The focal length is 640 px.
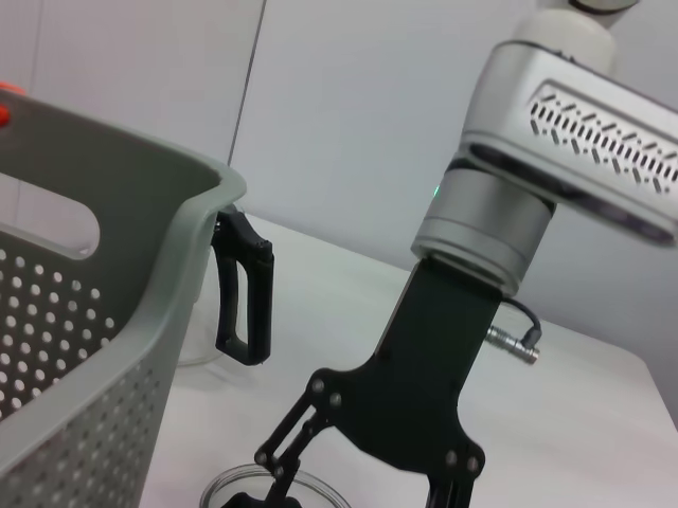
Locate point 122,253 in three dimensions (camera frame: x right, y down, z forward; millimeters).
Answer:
(-90, -2, 278)

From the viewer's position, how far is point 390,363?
284 mm

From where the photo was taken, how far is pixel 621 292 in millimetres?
807

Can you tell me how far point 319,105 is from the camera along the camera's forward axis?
82.1 cm

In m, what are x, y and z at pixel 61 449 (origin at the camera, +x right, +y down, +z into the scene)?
(-0.069, 0.049, 0.168)

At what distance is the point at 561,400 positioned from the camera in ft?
1.99

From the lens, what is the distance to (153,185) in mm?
267

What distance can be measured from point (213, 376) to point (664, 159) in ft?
1.12

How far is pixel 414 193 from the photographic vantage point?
0.83m

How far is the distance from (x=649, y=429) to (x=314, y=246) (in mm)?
428

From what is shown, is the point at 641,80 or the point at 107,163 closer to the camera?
the point at 107,163

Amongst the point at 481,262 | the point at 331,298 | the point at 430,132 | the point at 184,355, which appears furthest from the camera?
the point at 430,132

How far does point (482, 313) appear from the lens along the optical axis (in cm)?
28.2

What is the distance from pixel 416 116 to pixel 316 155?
0.14m

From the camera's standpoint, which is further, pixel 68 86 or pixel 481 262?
pixel 68 86

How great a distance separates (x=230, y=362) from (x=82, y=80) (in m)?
0.26

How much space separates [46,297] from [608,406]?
529 millimetres

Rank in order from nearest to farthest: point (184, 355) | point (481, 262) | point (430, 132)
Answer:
point (481, 262), point (184, 355), point (430, 132)

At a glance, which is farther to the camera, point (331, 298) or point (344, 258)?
point (344, 258)

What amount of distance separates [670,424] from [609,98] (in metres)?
0.51

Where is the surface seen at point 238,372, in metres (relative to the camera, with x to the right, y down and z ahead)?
(-0.070, 0.086, 0.490)

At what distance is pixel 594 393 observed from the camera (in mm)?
646

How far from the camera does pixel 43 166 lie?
28.2cm
